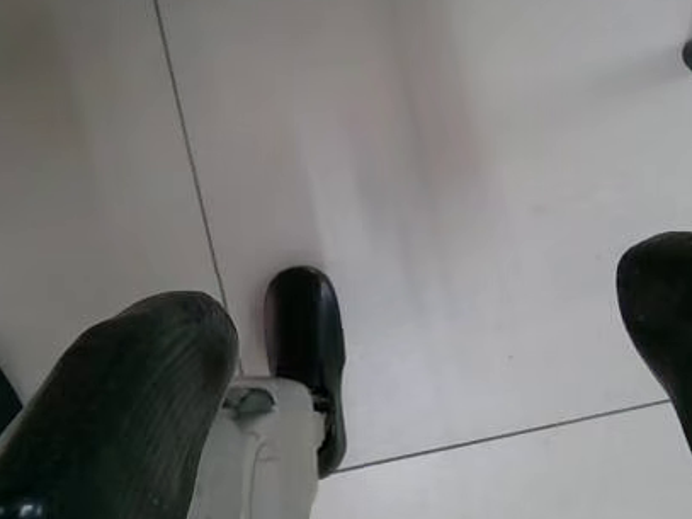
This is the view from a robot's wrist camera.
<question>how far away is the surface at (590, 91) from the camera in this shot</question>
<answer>62.4cm</answer>
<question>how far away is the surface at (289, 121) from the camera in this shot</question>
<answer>63.8cm</answer>
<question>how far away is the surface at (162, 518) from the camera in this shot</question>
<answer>7.7cm</answer>
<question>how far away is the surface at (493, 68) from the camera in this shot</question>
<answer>62.6cm</answer>
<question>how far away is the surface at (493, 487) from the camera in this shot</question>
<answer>66.1cm</answer>
